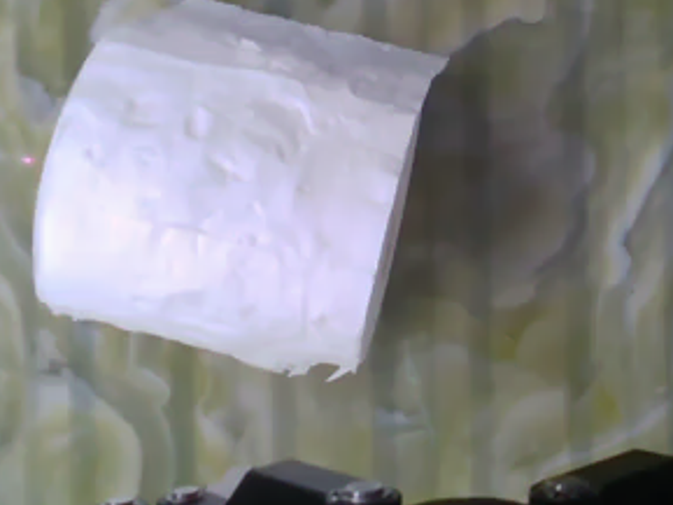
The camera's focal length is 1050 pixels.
The span of the toilet paper near (231, 150) from edge to edge is 11.0 centimeters.
Measured from the camera, the toilet paper near (231, 150) is 32.9 centimeters away.
